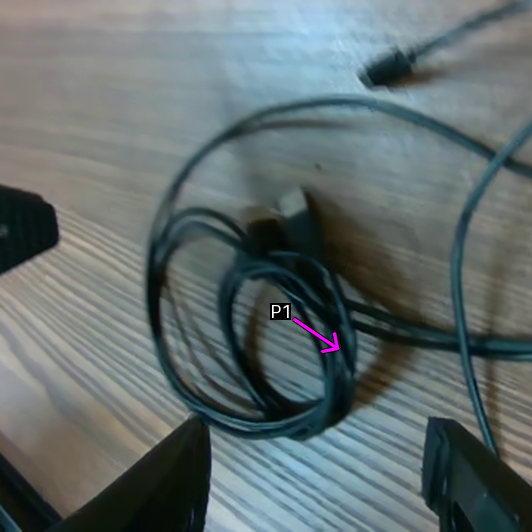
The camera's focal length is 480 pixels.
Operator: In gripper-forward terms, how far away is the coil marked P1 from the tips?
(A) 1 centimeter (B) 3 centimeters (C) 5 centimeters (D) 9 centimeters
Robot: D
